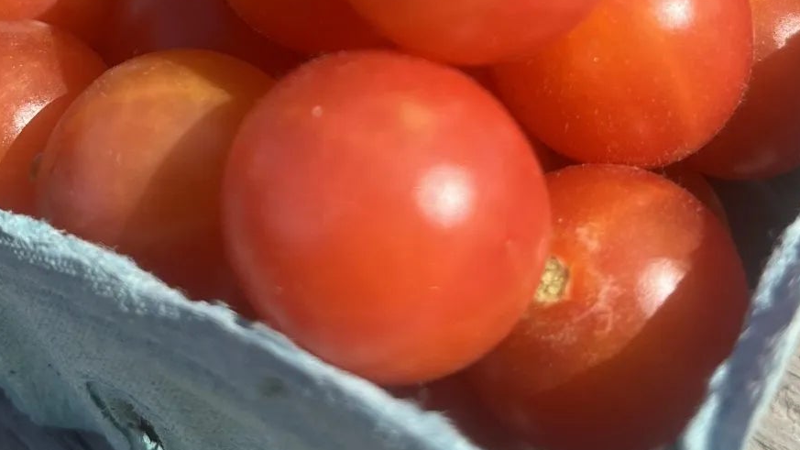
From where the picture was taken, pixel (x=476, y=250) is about 0.17m away.
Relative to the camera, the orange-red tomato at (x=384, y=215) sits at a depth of 0.17m.
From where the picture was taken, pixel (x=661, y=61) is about 0.19m away.
